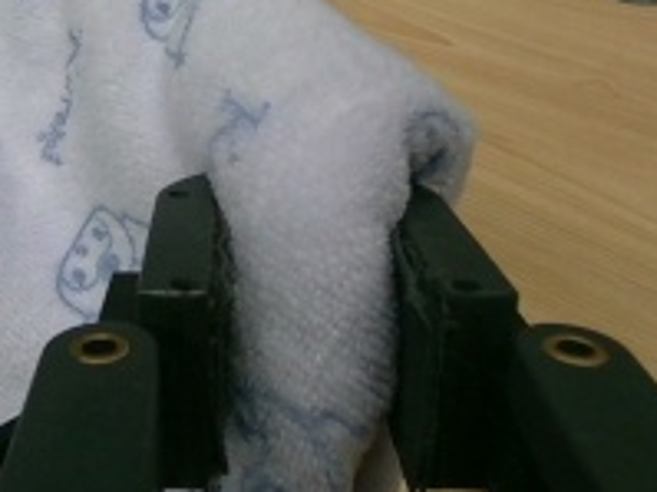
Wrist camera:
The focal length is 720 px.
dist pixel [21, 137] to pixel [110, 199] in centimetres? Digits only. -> 2.7
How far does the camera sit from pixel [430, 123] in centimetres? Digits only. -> 9.7
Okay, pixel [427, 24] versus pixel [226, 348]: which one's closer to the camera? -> pixel [226, 348]
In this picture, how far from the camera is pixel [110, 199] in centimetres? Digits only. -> 12.0
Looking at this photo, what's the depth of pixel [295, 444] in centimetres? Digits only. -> 8.5
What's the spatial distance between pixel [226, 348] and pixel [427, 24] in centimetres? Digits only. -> 32.8
